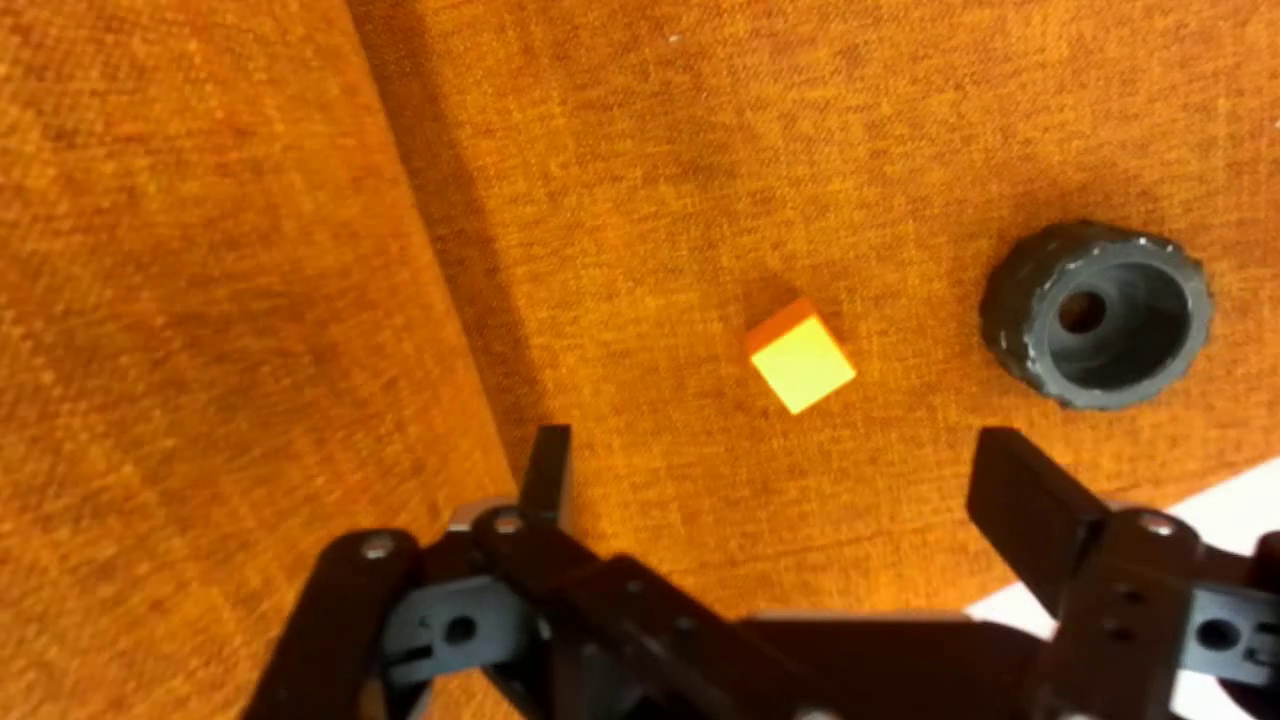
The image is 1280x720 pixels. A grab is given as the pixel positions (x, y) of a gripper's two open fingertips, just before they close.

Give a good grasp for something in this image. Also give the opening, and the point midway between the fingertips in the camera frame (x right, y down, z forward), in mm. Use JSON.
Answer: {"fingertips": [[738, 387], [851, 307]], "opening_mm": 47, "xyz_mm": [53, -5, 253]}

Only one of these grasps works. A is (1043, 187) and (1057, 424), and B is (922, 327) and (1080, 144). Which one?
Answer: A

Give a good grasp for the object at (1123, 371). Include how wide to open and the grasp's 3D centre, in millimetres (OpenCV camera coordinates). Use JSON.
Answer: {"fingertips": [[1013, 411], [1144, 195]], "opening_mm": 79, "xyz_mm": [144, -18, 243]}

